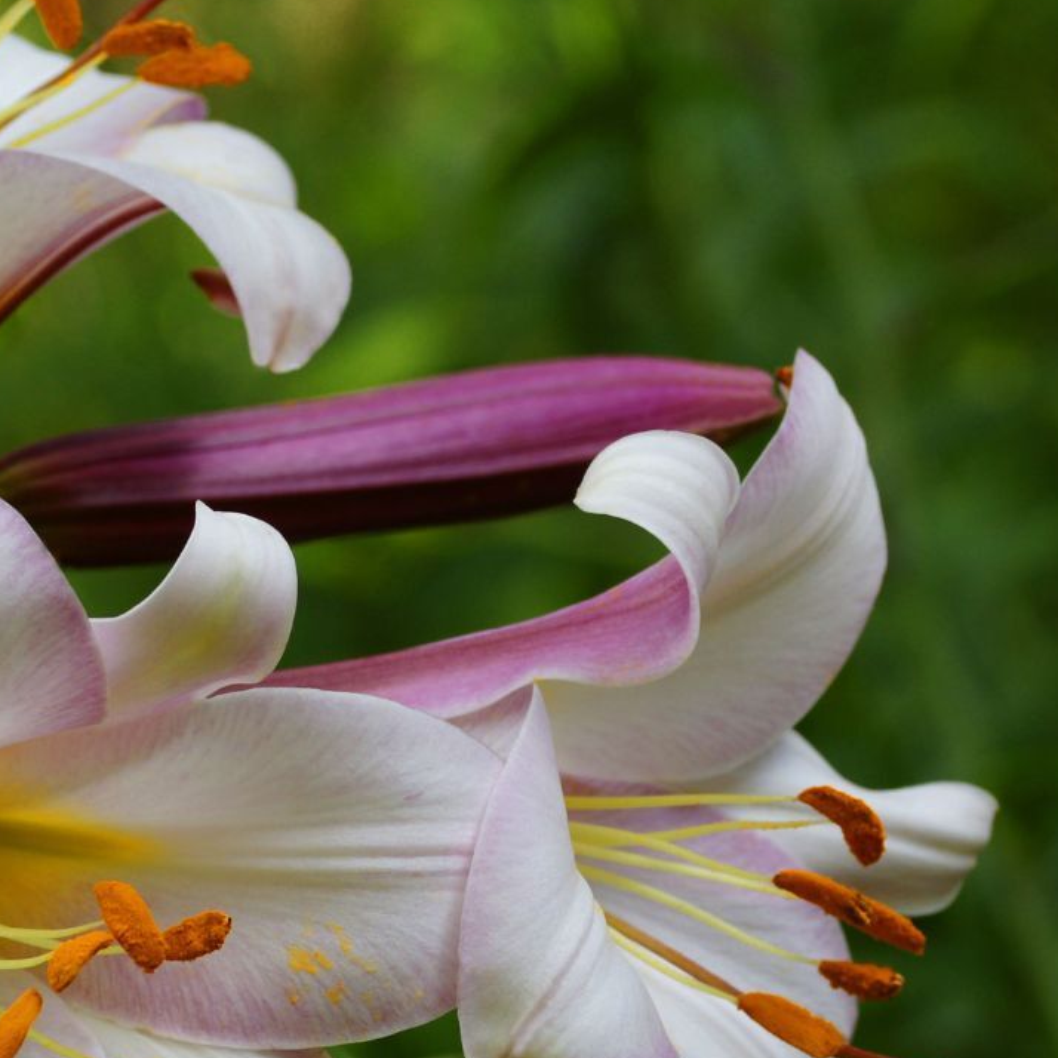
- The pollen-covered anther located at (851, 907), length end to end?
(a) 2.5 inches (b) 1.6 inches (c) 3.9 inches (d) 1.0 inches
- d
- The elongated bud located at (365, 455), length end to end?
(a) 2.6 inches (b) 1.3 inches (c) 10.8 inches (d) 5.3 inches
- d
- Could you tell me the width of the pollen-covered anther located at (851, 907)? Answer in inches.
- 0.2 inches
